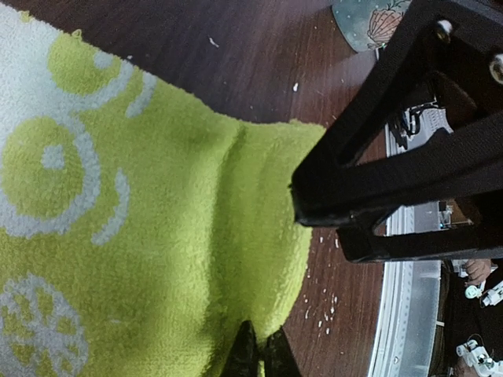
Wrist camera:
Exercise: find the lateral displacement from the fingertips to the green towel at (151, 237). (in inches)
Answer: 1.3 to the left
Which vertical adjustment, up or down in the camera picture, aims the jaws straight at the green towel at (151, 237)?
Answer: up
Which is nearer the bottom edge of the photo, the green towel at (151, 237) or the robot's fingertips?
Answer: the robot's fingertips
